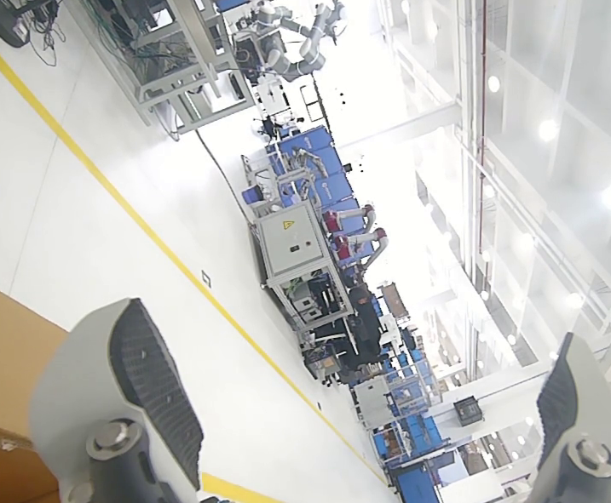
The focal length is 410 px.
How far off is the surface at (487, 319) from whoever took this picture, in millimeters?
About 7686 millimeters
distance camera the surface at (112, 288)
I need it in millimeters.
About 2105 millimeters
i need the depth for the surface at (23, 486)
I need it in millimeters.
About 451 millimeters
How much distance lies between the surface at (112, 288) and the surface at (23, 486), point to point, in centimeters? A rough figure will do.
About 177 centimeters
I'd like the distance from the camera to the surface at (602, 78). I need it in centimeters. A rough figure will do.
About 427 centimeters
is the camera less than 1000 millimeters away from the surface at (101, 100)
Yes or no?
No
